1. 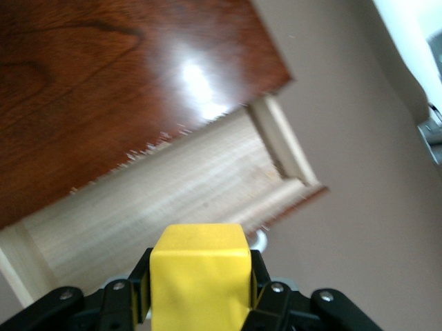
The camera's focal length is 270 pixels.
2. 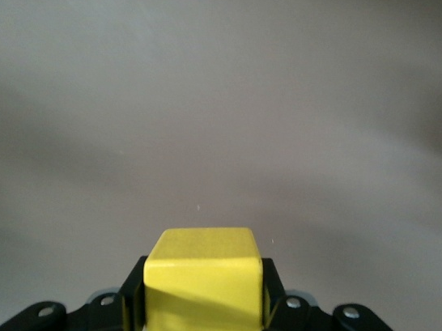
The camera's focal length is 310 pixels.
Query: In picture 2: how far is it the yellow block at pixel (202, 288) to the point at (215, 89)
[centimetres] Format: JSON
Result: {"value_cm": 31.0}
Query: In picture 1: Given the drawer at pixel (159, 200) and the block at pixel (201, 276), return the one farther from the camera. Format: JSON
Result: {"value": "drawer"}
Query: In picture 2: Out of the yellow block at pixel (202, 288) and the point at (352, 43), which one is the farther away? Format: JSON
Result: {"value": "point at (352, 43)"}
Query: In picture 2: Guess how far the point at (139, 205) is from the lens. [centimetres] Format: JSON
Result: {"value_cm": 44.6}
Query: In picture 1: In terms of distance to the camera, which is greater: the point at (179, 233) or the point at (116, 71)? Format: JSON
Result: {"value": "point at (116, 71)"}
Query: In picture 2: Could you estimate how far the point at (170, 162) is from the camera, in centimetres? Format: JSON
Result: {"value_cm": 43.0}
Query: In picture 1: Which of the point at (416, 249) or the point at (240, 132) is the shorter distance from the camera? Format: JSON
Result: {"value": "point at (240, 132)"}
